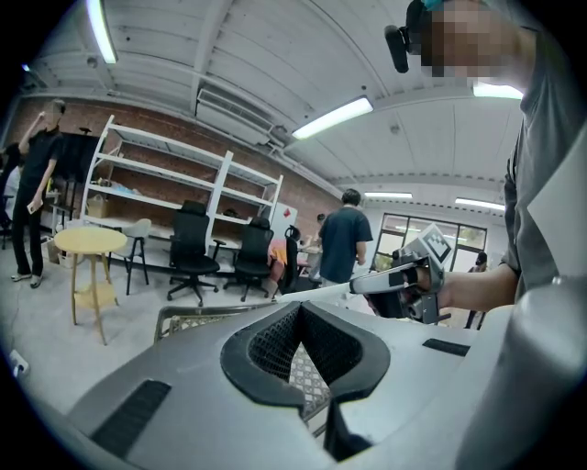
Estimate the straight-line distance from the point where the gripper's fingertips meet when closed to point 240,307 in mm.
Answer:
687

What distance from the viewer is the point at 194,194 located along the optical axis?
2.138 metres

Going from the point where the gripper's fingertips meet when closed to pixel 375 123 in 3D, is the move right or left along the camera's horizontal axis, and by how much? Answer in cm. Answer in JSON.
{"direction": "right", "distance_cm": 113.5}

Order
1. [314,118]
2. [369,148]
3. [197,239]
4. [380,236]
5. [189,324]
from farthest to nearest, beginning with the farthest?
1. [380,236]
2. [369,148]
3. [197,239]
4. [314,118]
5. [189,324]

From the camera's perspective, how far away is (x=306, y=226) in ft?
12.669

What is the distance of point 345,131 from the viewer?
192.9 centimetres

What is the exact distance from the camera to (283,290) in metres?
1.551

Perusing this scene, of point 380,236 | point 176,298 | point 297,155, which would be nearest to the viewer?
point 176,298

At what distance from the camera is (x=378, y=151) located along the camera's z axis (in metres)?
2.094

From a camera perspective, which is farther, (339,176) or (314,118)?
(339,176)

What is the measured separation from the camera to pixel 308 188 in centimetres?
369.8

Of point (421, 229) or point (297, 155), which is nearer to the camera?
point (297, 155)

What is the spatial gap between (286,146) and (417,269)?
3.093m

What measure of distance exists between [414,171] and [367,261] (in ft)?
11.210

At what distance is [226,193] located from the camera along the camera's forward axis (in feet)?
7.370

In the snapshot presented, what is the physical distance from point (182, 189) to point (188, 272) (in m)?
1.676

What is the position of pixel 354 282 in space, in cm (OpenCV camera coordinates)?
(9.0, 7.4, 20.1)

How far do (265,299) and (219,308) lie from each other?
4.793 ft

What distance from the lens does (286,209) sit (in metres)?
2.690

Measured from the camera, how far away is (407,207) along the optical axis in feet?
12.279

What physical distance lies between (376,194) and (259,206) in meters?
2.822

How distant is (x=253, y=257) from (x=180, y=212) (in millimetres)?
1217

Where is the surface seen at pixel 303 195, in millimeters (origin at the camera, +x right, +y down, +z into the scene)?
(172, -1062, 3626)

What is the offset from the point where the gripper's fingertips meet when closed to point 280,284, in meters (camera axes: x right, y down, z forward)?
(-0.211, 0.555, 1.538)

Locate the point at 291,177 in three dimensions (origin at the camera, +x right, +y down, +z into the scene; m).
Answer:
(-0.136, -1.424, 3.309)

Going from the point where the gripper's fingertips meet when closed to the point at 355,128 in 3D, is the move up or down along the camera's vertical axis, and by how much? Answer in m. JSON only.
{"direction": "up", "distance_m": 1.732}

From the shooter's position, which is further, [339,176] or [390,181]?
[339,176]
